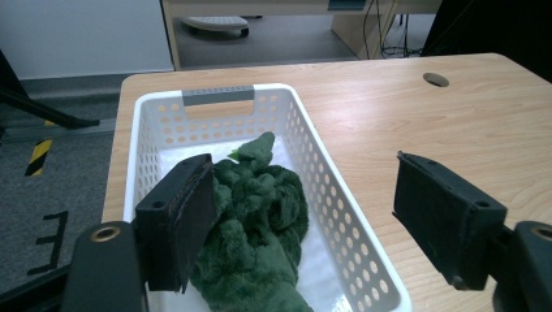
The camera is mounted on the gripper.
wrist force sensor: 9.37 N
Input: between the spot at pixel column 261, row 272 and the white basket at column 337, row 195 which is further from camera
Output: the white basket at column 337, row 195
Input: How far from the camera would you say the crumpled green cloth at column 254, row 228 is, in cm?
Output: 21.7 cm
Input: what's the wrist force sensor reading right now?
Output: the wrist force sensor reads 9.37 N.
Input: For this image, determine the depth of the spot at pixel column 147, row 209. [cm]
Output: 6.6 cm
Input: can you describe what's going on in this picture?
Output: a white basket with a fuzzy dark green item in it is sitting on a light wood-look table. black gripper fingers reach in from the sides, and behind the table there's grey carpet, another desk and some dark cables.
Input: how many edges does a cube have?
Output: a cube has 12 edges.
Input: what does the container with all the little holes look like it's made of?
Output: it looks like it's made of plastic.
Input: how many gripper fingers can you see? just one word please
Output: two
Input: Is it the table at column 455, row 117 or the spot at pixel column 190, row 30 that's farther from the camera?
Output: the spot at pixel column 190, row 30
